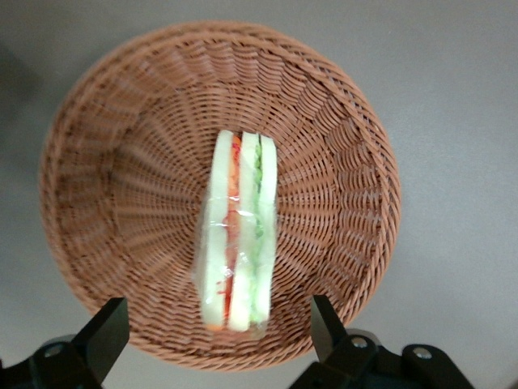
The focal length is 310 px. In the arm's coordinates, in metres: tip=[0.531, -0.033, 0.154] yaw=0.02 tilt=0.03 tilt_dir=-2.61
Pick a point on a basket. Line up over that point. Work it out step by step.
Basket: pixel (122, 185)
Spot straight below the gripper: (244, 267)
Gap right in the image ≈ -0.120 m
Gap up in the image ≈ 0.040 m
Image right, in the arm's axes = (cos(yaw), sin(yaw)) = (cos(0.02), sin(0.02)) = (1.000, 0.020)
Image up, in the arm's axes = (-sin(yaw), cos(yaw)) = (-0.020, 1.000)
Move = gap right × image right + gap up × image up = -0.120 × (1.000, 0.020) + 0.040 × (-0.020, 1.000) = (-0.121, 0.038) m
Goal = tip + move = (0.531, -0.033) + (-0.121, 0.038) = (0.410, 0.005) m
Length of the move = √((-0.121)² + 0.038²) = 0.127 m
Lined up to begin with (within 0.02 m)? 0.127 ≥ 0.02, so no
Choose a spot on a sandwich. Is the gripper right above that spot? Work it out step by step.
Sandwich: pixel (235, 235)
Spot straight below the gripper: (244, 267)
Gap right in the image ≈ -0.006 m
Gap up in the image ≈ 0.018 m
Image right, in the arm's axes = (cos(yaw), sin(yaw)) = (cos(0.02), sin(0.02)) = (1.000, 0.020)
Image up, in the arm's axes = (-sin(yaw), cos(yaw)) = (-0.020, 1.000)
Move = gap right × image right + gap up × image up = -0.006 × (1.000, 0.020) + 0.018 × (-0.020, 1.000) = (-0.006, 0.018) m
Goal = tip + move = (0.531, -0.033) + (-0.006, 0.018) = (0.525, -0.015) m
Length of the move = √((-0.006)² + 0.018²) = 0.019 m
Lined up (within 0.02 m)? 0.019 < 0.02, so yes
